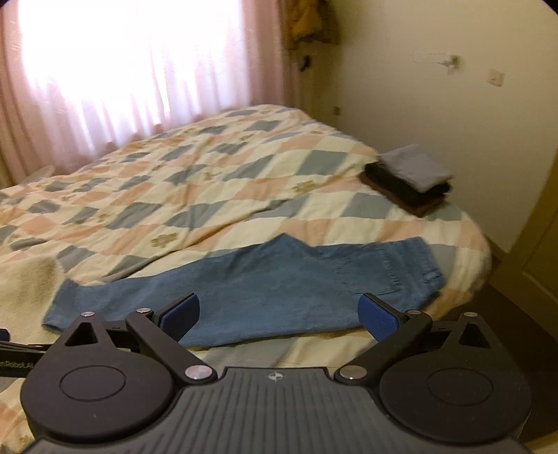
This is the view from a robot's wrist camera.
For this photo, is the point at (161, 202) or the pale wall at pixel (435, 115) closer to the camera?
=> The point at (161, 202).
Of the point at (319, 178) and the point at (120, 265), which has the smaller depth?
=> The point at (120, 265).
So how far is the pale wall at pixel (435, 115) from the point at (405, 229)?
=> 123.2 cm.
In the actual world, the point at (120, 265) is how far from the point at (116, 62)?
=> 164.9 cm.
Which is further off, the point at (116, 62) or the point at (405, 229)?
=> The point at (116, 62).
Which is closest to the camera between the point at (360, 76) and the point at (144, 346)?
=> The point at (144, 346).
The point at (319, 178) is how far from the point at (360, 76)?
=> 147.5 cm.
